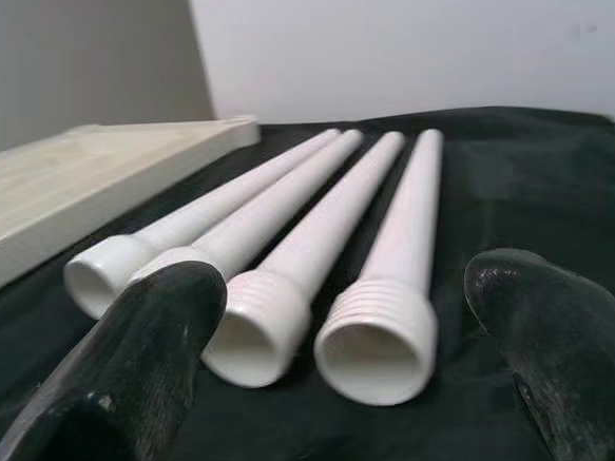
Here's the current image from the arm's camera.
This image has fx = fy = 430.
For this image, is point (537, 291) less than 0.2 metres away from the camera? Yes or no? yes
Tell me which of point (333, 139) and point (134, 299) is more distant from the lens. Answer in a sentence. The farther one is point (333, 139).
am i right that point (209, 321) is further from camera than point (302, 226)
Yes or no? no
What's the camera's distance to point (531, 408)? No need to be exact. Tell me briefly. 0.08 metres or so.
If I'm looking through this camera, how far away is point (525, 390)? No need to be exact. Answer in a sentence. That's 0.08 metres.
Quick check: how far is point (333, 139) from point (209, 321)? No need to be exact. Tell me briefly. Roughly 0.45 metres.
